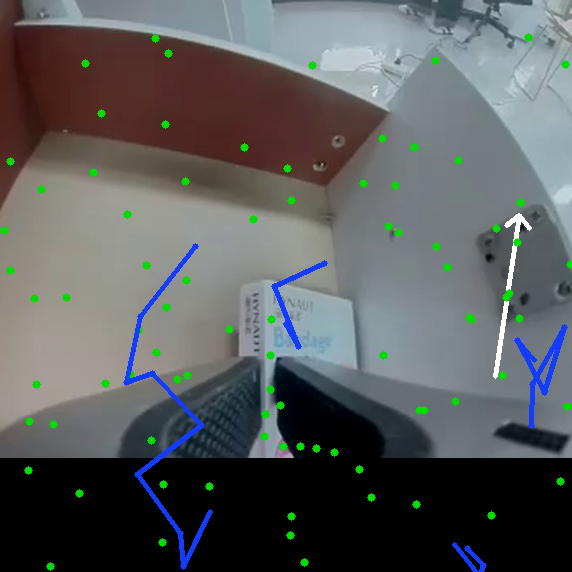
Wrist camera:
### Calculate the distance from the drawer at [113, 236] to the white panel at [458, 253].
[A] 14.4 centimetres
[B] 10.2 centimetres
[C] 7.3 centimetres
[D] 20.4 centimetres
[D] 20.4 centimetres

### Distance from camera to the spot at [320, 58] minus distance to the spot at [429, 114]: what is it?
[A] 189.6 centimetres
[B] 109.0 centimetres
[B] 109.0 centimetres

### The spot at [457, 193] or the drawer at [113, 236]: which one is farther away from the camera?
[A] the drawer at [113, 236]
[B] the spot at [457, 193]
[A] the drawer at [113, 236]

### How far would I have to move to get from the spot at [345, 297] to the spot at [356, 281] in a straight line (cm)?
1.8 centimetres

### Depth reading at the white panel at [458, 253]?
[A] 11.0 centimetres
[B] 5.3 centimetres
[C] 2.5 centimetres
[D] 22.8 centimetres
[A] 11.0 centimetres

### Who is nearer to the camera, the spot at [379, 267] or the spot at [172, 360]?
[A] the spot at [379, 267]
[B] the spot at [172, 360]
[B] the spot at [172, 360]

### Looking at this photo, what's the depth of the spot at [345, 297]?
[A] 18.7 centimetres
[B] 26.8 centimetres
[A] 18.7 centimetres

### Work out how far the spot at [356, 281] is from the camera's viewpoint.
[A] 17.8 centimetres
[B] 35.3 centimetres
[A] 17.8 centimetres

